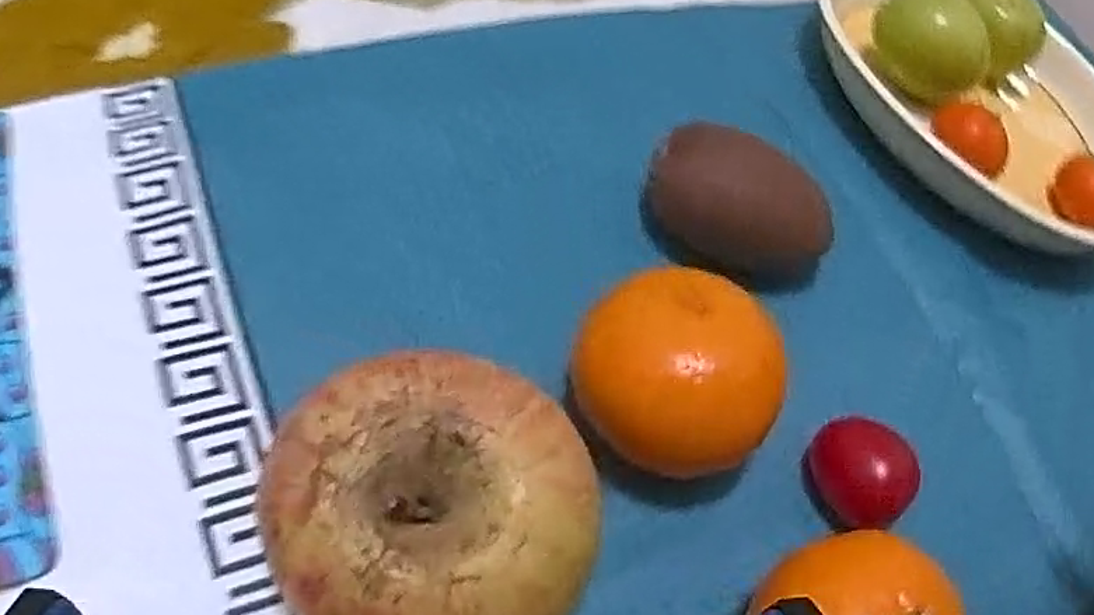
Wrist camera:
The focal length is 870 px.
- Which way, right or left, would the apple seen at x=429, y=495 travel in the picture if someone kicked it straight away from the orange seen at x=678, y=362?
- left
- Taking the top-left corner as the origin, which would have the maximum y pixel coordinate, the apple or the orange seen at x=678, y=362?
- the apple
- The arm sets a ruler down so it separates the apple from the orange seen at x=678, y=362. Which side of the ruler is the apple on in the image, left or right?
- left
